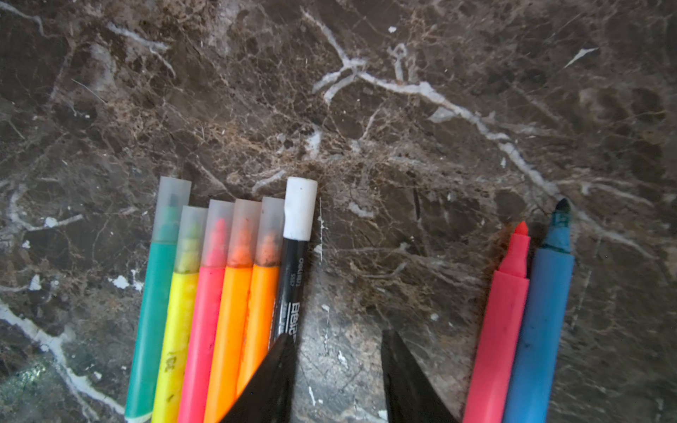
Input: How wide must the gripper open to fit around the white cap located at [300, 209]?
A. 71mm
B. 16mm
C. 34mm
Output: B
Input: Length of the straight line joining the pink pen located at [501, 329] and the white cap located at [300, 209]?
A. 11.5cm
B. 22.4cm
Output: A
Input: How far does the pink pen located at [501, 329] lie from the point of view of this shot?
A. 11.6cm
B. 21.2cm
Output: A
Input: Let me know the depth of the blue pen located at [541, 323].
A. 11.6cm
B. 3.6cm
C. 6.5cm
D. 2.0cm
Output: A
